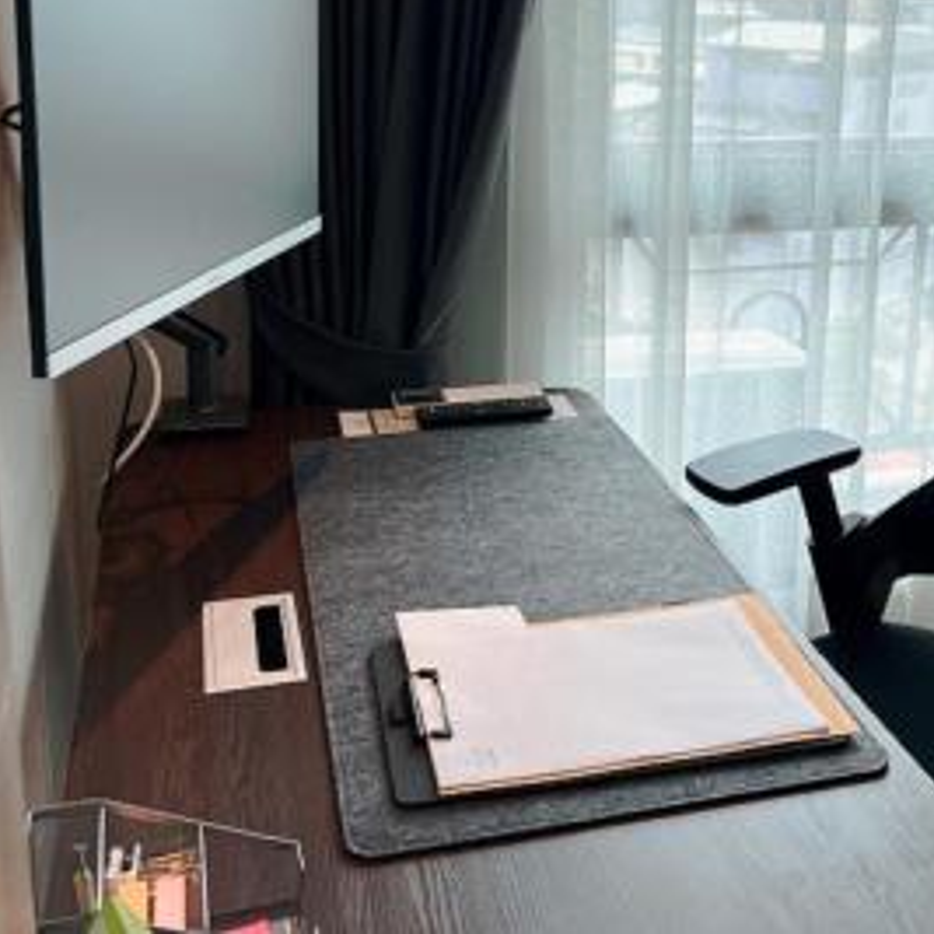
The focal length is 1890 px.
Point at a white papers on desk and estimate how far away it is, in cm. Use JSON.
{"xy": [610, 690], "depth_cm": 132.1}
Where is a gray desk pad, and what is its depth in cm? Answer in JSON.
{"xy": [508, 557], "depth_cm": 152.6}
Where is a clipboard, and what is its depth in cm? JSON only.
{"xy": [435, 718], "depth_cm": 127.3}
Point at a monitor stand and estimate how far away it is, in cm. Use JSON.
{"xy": [201, 383], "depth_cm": 183.6}
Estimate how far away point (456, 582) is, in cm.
148.3
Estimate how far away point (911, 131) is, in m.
2.289
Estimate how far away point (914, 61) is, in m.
2.261
